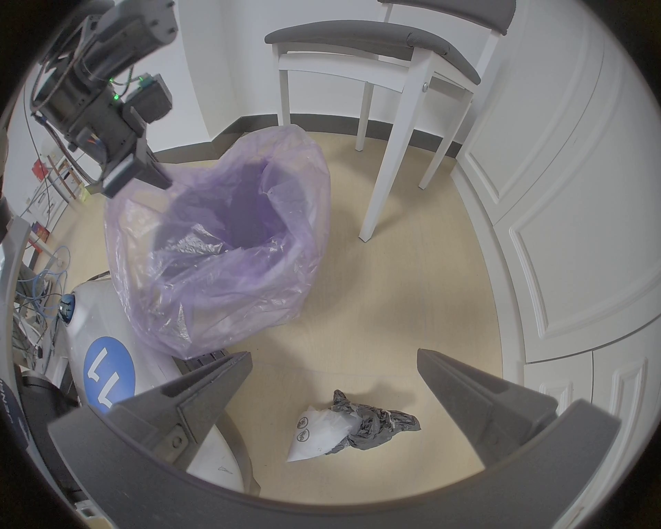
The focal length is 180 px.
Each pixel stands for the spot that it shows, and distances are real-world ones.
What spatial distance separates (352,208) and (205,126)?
68.9cm

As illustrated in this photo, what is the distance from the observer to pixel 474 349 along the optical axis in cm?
34.5

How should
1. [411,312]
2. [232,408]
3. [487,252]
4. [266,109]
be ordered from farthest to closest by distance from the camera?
[266,109]
[487,252]
[411,312]
[232,408]

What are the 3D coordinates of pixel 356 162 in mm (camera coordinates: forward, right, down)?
(655, 107, -413)

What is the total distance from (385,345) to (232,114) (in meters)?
1.11

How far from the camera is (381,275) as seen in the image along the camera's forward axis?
431 mm

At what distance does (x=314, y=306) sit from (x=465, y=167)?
780 millimetres

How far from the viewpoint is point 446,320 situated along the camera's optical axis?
0.38 m

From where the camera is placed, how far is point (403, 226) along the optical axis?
1.675 feet

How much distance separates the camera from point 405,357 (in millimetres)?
341

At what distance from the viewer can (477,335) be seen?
14.25 inches

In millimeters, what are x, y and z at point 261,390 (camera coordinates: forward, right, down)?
(294, -135, 248)

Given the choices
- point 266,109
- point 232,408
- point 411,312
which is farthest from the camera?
point 266,109

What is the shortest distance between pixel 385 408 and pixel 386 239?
411 mm

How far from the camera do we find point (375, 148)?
2.380ft

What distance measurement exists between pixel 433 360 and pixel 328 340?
305mm

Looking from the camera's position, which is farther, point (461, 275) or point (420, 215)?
point (420, 215)

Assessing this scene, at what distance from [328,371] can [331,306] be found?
137mm

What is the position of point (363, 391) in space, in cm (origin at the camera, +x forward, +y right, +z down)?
(30.7, 6.6, 25.2)

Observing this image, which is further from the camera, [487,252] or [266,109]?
[266,109]

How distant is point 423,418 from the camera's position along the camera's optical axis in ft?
0.90

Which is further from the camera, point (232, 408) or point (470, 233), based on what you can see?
point (470, 233)

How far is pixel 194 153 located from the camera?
0.61 meters
